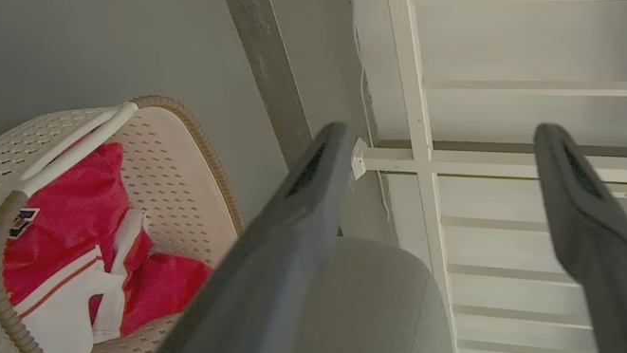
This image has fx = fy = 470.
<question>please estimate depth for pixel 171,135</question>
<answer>About 0.520 metres</answer>
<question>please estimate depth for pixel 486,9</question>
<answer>About 0.986 metres</answer>
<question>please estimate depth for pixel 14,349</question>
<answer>About 0.402 metres</answer>
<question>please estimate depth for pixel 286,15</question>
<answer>About 0.786 metres</answer>
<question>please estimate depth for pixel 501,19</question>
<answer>About 0.987 metres</answer>
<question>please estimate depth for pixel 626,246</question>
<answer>About 0.065 metres</answer>
